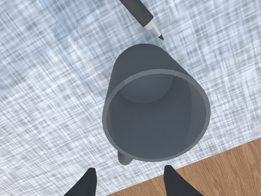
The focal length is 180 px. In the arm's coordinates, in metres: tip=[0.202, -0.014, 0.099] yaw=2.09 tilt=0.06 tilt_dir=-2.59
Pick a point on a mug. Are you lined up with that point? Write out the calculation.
Mug: pixel (153, 106)
Going straight down, the gripper lands at: (128, 93)
Error right in the image ≈ 0.030 m
Error up in the image ≈ -0.014 m
Image right, in the arm's axes = (cos(yaw), sin(yaw)) = (cos(2.09), sin(2.09)) = (-0.496, 0.868)
Image up, in the arm's axes = (-sin(yaw), cos(yaw)) = (-0.868, -0.496)
Move = error right * image right + error up * image up = 0.030 * (-0.496, 0.868) + (-0.014) * (-0.868, -0.496) = (-0.003, 0.033) m
New position = tip + move = (0.202, -0.014) + (-0.003, 0.033) = (0.199, 0.019) m
Length of the move = sqrt((-0.003)^2 + 0.033^2) = 0.033 m
Lined up (within 0.02 m)? 0.033 >= 0.02, so no
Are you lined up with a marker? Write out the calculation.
Marker: pixel (142, 16)
Going straight down, the gripper lands at: (128, 93)
Error right in the image ≈ 0.017 m
Error up in the image ≈ 0.086 m
Image right, in the arm's axes = (cos(yaw), sin(yaw)) = (cos(2.09), sin(2.09)) = (-0.496, 0.868)
Image up, in the arm's axes = (-sin(yaw), cos(yaw)) = (-0.868, -0.496)
Move = error right * image right + error up * image up = 0.017 * (-0.496, 0.868) + 0.086 * (-0.868, -0.496) = (-0.083, -0.028) m
New position = tip + move = (0.202, -0.014) + (-0.083, -0.028) = (0.119, -0.042) m
Length of the move = sqrt((-0.083)^2 + (-0.028)^2) = 0.088 m
Lined up (within 0.02 m)? 0.088 >= 0.02, so no
